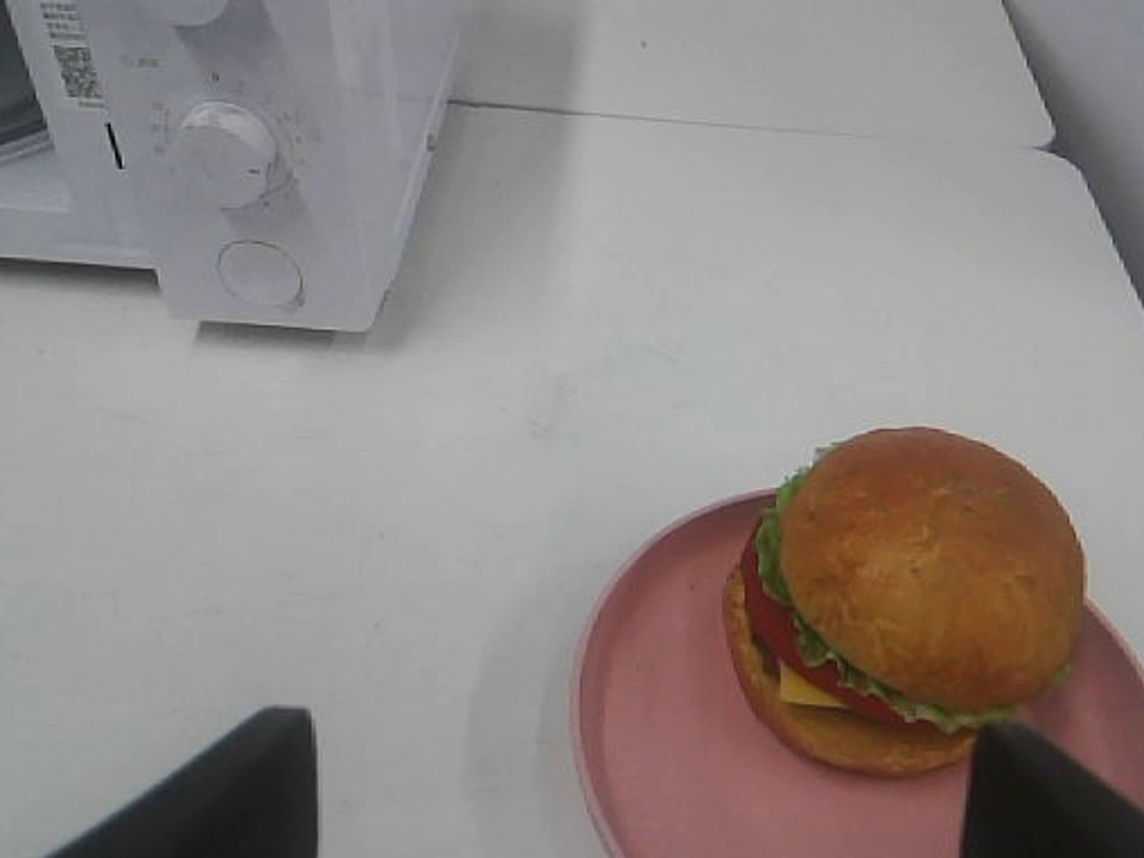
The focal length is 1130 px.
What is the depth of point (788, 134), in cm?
67.0
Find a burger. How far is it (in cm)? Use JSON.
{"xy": [908, 581], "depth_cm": 32.7}
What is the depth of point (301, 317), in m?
0.508
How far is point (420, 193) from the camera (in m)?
0.578
